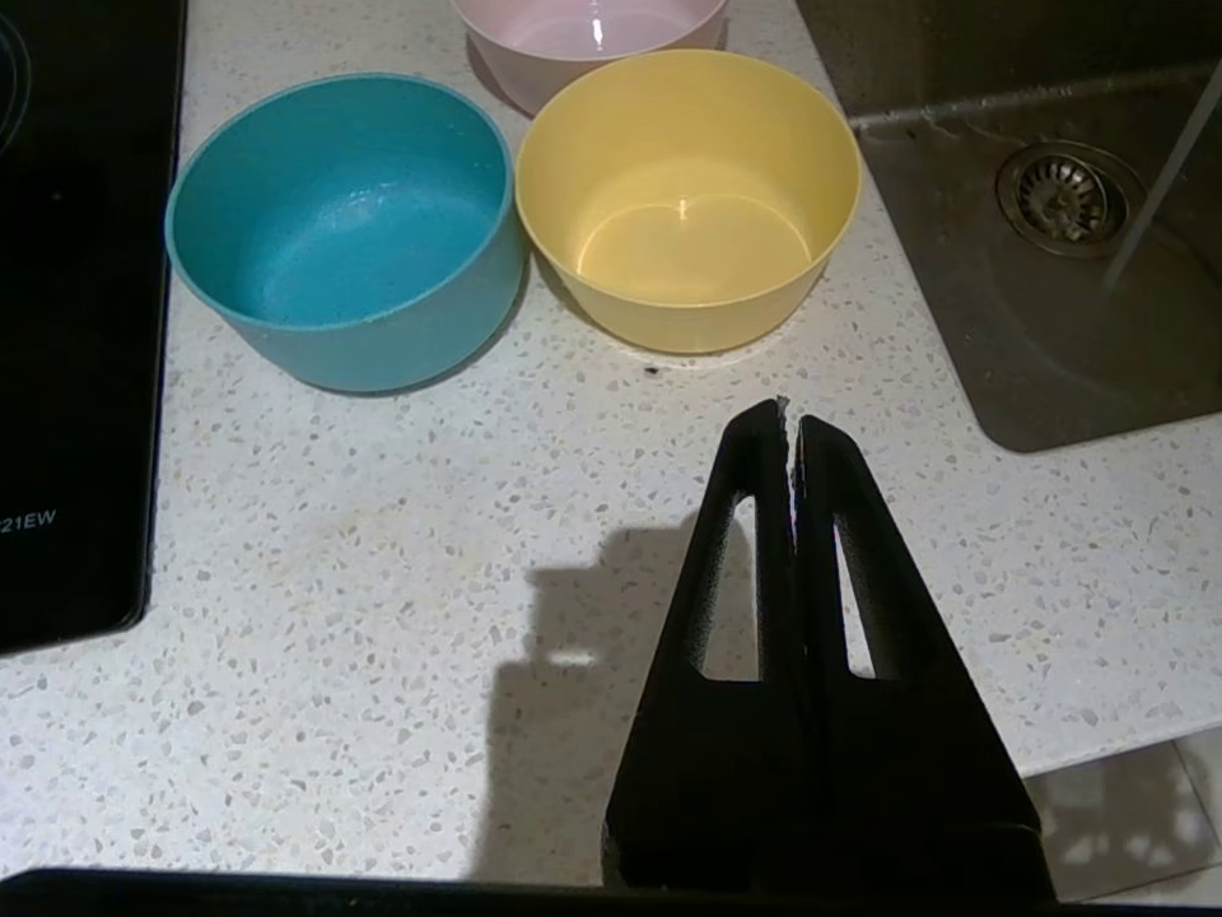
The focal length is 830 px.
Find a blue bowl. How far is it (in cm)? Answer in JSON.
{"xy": [349, 231], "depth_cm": 33.4}
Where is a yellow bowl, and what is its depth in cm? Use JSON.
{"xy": [685, 198], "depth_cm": 34.0}
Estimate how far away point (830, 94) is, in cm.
38.2
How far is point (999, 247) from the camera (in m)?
0.344
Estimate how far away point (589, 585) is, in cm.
27.5
